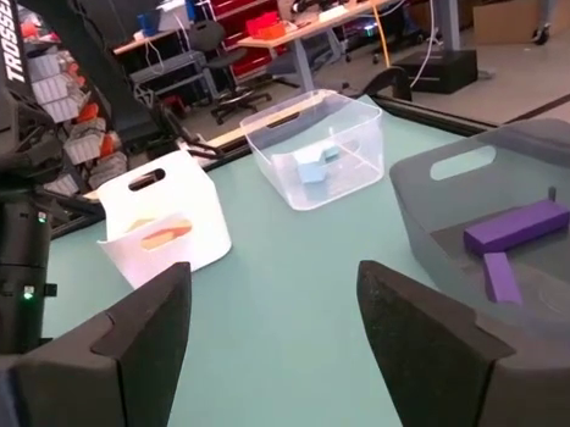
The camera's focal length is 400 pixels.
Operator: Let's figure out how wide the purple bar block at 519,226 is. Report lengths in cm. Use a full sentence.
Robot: The width across the purple bar block at 519,226 works out to 3 cm.
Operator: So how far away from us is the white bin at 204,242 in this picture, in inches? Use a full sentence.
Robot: Looking through the camera, the white bin at 204,242 is about 17 in away.
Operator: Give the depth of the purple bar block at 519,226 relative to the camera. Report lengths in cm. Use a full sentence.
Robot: The distance from the camera to the purple bar block at 519,226 is 31 cm.
